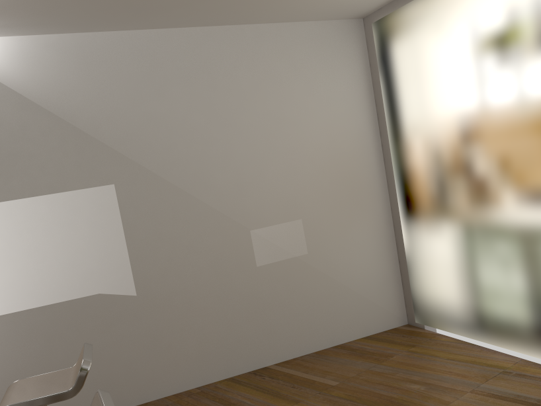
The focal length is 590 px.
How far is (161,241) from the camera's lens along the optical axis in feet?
14.6

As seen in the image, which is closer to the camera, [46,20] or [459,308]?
[46,20]

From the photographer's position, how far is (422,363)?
13.9ft

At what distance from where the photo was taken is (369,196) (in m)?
5.14

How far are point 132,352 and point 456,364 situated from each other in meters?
2.36

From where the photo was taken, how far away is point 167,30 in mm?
4504

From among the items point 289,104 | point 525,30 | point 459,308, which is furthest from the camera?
point 289,104

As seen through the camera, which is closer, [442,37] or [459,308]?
[442,37]

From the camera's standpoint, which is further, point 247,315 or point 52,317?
point 247,315

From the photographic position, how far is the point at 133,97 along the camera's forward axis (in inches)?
173

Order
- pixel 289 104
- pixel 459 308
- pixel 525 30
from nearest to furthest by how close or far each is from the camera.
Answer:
pixel 525 30
pixel 459 308
pixel 289 104

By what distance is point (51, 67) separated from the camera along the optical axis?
4201 mm

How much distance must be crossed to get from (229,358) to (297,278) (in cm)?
85

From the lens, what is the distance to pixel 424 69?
444 cm

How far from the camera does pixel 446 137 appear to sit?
4336 millimetres

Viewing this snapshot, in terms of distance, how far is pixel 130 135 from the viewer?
439 centimetres

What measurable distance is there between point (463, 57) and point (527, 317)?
71.7 inches

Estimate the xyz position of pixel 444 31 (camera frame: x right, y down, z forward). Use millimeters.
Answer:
(1243, -1223, 4166)

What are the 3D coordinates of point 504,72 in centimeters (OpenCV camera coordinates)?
(149, -83, 371)

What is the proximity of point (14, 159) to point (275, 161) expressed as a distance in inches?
76.2

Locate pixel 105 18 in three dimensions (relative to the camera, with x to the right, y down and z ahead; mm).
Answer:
(-1114, -1245, 4039)

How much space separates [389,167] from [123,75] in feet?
7.69

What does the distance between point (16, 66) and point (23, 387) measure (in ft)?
7.61
